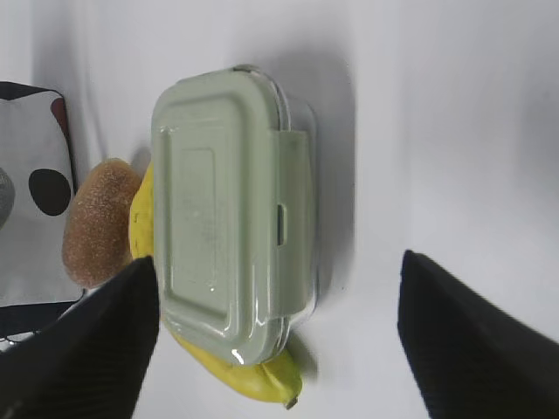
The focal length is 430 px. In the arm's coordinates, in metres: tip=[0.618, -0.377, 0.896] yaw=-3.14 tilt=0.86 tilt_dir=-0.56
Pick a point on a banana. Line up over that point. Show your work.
Banana: at (274, 381)
Where the gripper would land: (433, 245)
Offset right in the image: about -0.082 m
Offset up in the image: about -0.081 m
Image right, in the arm's axes = (cos(yaw), sin(yaw)) = (cos(-3.14), sin(-3.14)) = (-1.000, -0.002)
Image up, in the arm's axes = (-sin(yaw), cos(yaw)) = (0.002, -1.000)
Move = offset right * image right + offset up * image up = -0.082 * (-1.000, -0.002) + (-0.081) * (0.002, -1.000) = (0.082, 0.081) m
Goal = tip + move = (0.618, -0.377) + (0.082, 0.081) = (0.700, -0.296) m
Distance to move = sqrt(0.082^2 + 0.081^2) = 0.115 m
Lined up already (within 0.02 m)? 0.115 >= 0.02, so no
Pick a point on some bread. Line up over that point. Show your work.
Bread: at (96, 250)
Where the gripper would land: (433, 245)
Offset right in the image: about -0.249 m
Offset up in the image: about -0.022 m
Image right, in the arm's axes = (cos(yaw), sin(yaw)) = (cos(-3.14), sin(-3.14)) = (-1.000, -0.002)
Image up, in the arm's axes = (-sin(yaw), cos(yaw)) = (0.002, -1.000)
Move = offset right * image right + offset up * image up = -0.249 * (-1.000, -0.002) + (-0.022) * (0.002, -1.000) = (0.249, 0.022) m
Goal = tip + move = (0.618, -0.377) + (0.249, 0.022) = (0.867, -0.355) m
Distance to move = sqrt(0.249^2 + 0.022^2) = 0.250 m
Lined up already (within 0.02 m)? 0.250 >= 0.02, so no
